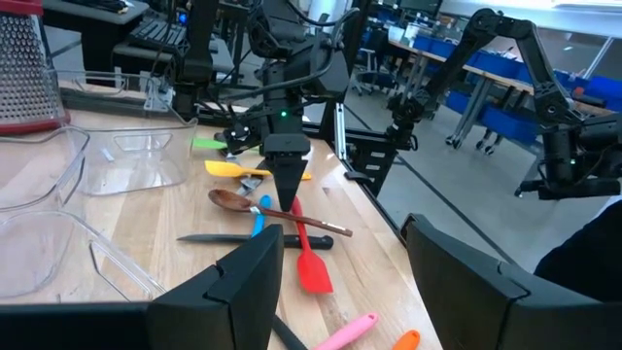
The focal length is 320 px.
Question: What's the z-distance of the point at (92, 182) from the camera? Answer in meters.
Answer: 0.424

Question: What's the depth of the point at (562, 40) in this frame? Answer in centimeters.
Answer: 448.4

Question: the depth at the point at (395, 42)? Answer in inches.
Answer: 197.4

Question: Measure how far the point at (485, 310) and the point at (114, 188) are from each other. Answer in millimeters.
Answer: 500

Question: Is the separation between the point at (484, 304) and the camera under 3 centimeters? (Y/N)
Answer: N

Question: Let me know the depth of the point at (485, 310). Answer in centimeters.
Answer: 6.5

